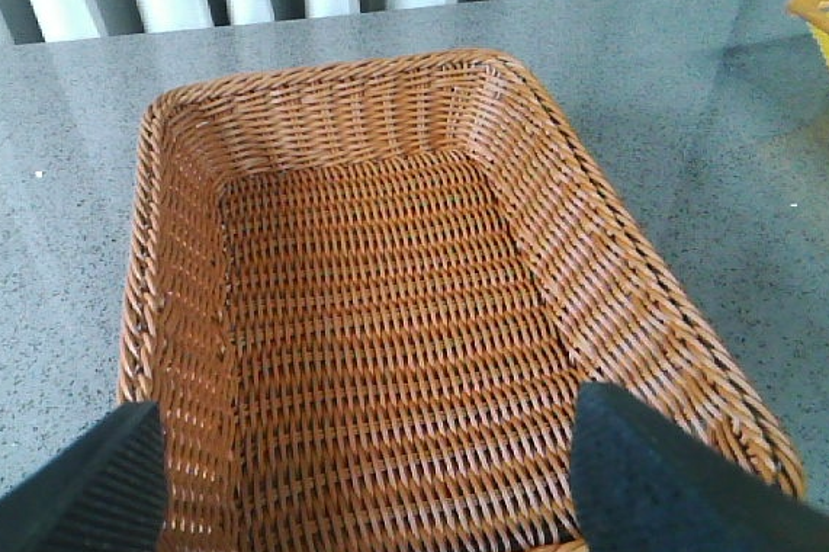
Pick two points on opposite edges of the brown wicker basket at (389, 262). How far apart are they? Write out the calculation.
True span ≈ 23.8 cm
Edge pixels: (121, 374), (695, 310)
Span in pixels = √((695 - 121)² + (374 - 310)²) = 578 px
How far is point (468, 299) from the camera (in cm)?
38.1
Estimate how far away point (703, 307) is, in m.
0.392
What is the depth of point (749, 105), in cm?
54.3
